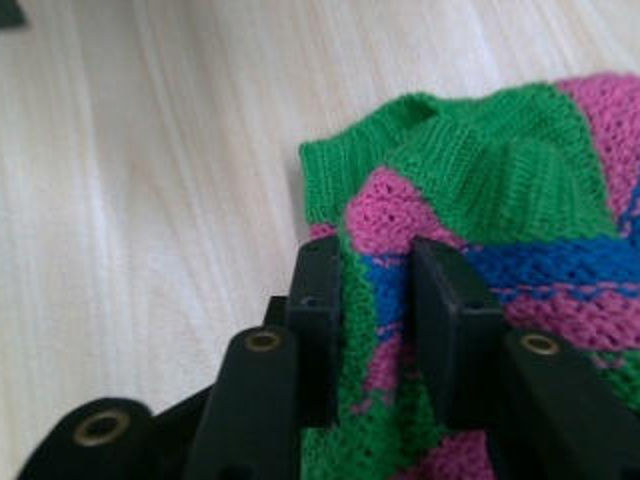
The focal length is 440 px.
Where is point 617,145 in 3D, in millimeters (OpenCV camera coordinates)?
(61, -20, 87)

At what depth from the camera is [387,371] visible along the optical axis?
79mm

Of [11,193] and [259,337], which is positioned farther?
[11,193]

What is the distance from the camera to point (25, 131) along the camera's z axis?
0.142 meters

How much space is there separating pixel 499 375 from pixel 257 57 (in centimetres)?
12.1

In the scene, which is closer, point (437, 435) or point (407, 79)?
point (437, 435)

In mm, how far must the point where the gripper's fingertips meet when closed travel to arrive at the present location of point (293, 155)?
45

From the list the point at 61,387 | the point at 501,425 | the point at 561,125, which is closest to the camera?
the point at 501,425

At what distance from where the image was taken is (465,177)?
9.0 centimetres

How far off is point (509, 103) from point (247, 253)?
80 millimetres

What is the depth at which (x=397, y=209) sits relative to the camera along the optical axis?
9.0 cm

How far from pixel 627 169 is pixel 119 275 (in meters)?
0.133

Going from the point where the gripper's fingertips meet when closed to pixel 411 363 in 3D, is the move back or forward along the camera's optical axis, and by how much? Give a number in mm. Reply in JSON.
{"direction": "back", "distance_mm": 27}

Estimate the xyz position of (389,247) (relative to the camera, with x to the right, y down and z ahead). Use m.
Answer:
(0.014, 0.001, 0.088)

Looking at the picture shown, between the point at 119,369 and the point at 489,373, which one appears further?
the point at 119,369

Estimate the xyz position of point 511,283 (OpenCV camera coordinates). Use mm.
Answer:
(34, 8, 76)

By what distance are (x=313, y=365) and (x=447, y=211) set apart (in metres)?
0.043

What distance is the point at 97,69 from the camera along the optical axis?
0.145 metres

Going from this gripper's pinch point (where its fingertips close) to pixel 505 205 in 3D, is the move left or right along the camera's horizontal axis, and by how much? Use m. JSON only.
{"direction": "right", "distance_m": 0.023}

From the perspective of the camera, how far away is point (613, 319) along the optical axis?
6.6cm

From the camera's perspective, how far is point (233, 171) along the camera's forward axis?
0.136m

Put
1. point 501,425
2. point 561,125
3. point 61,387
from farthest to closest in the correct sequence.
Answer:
point 61,387, point 561,125, point 501,425

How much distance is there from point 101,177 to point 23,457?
83 mm

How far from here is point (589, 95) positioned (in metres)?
0.089

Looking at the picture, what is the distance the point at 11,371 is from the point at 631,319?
0.153 m

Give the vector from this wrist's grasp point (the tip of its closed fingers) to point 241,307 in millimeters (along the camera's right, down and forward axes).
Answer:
(-35, 13, 15)

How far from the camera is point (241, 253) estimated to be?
13.1 cm
